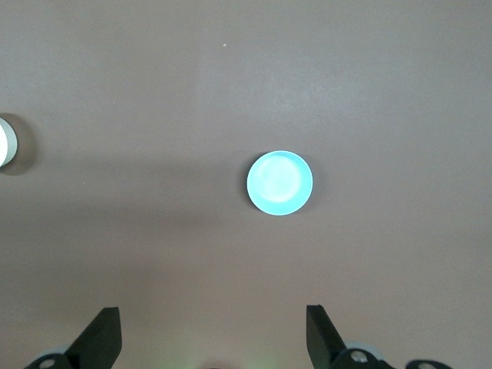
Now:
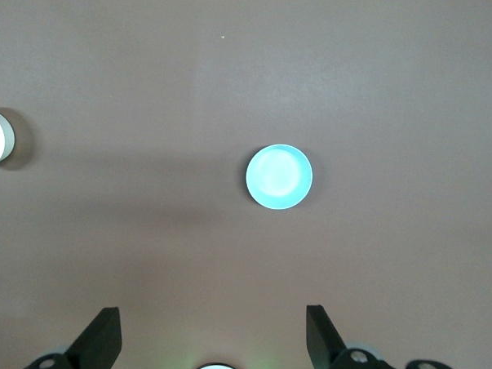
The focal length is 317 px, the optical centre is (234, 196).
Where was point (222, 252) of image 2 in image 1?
[222, 258]
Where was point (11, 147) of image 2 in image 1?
[14, 152]
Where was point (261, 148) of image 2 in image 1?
[262, 154]
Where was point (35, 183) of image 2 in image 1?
[37, 187]
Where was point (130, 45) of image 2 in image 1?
[133, 52]
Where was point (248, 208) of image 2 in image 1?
[249, 214]
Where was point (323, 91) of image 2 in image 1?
[323, 99]
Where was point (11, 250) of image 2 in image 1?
[11, 254]
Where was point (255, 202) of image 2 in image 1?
[256, 208]
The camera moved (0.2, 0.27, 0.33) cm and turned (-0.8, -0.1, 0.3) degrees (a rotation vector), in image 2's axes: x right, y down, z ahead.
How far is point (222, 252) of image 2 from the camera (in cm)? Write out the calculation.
In image 1: (222, 258)
Lens distortion: small
Without the rotation = (222, 258) rotated by (0.8, 0.1, -0.3) degrees = (223, 253)
Parallax in x = 223 - 222 = 1 px, too small to triangulate
Depth by eye ~ 65.3 cm
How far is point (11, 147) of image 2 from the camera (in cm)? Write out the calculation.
In image 1: (14, 152)
Lens distortion: small
Without the rotation = (14, 152) rotated by (0.8, 0.1, -0.3) degrees = (14, 149)
Parallax in x = 14 - 11 = 3 px, too small to triangulate
Depth by eye ~ 59.7 cm
